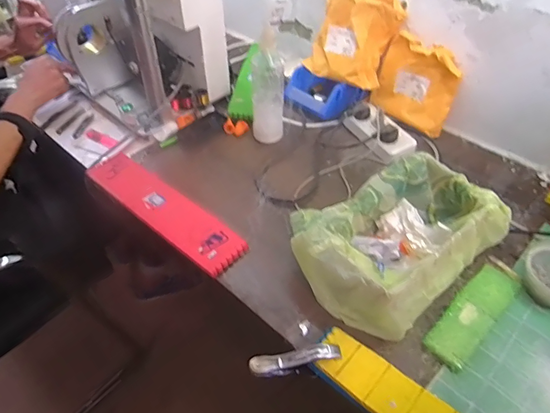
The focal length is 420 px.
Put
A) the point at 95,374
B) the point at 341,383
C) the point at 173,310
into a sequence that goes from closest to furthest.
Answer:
the point at 341,383 → the point at 95,374 → the point at 173,310

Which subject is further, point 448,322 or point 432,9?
point 432,9

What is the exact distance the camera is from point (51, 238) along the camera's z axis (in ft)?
2.953

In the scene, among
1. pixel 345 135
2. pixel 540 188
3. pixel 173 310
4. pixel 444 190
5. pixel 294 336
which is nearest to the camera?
pixel 294 336

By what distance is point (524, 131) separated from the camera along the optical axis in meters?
0.786

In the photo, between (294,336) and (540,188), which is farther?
(540,188)

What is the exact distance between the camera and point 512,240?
2.259ft

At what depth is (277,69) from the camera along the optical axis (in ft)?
2.493

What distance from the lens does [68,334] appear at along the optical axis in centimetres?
108.7

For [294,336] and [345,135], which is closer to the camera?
[294,336]

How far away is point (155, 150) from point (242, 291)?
0.381 metres

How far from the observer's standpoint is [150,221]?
70.7 centimetres

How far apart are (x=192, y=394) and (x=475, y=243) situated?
86.6cm

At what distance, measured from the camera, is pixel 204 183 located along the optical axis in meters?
0.768

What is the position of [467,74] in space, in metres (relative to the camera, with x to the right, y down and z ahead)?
(0.365, -0.251, 0.801)

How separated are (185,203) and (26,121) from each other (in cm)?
35.1

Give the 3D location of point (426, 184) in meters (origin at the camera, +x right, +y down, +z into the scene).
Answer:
(0.240, -0.035, 0.666)

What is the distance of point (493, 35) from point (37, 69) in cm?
85.9

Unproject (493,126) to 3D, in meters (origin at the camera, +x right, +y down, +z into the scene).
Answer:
(0.426, -0.156, 0.822)

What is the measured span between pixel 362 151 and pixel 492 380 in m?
0.458

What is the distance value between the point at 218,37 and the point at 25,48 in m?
0.438

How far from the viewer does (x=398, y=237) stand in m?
0.638

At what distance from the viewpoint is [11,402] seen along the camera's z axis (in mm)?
1203
